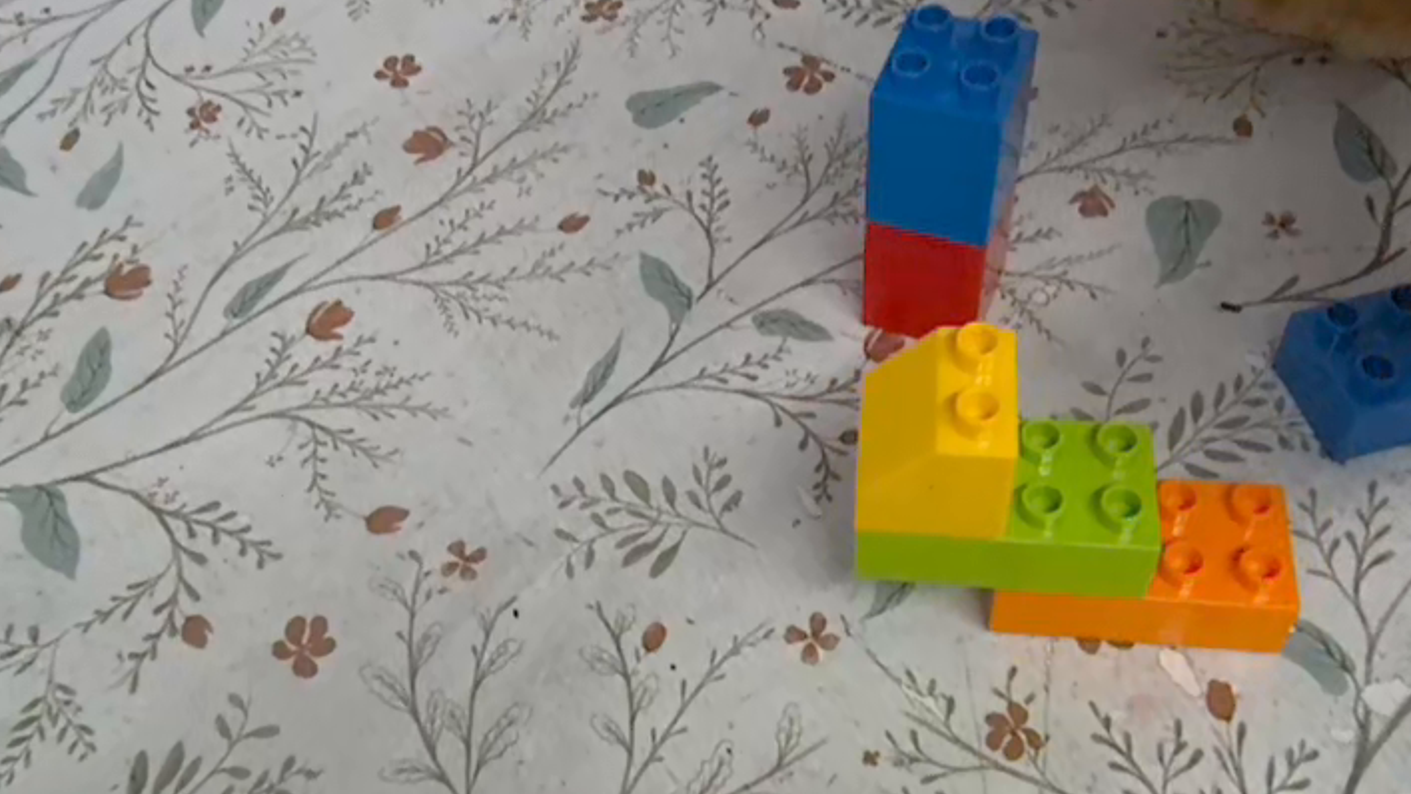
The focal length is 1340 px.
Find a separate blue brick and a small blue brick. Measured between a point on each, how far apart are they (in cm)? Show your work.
Separate blue brick: at (954, 84), depth: about 31.5 cm
Small blue brick: at (1380, 376), depth: about 31.6 cm
Difference in the image plane: about 12.0 cm
Depth difference = 31.6 - 31.5 = 0.1 cm
Straight-line distance = sqrt(difference in the image plane^2 + depth difference^2) = sqrt(12.0^2 + 0.1^2) = 12.0 cm
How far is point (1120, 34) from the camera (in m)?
0.42
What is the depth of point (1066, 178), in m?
0.39
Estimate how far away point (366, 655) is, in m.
0.34
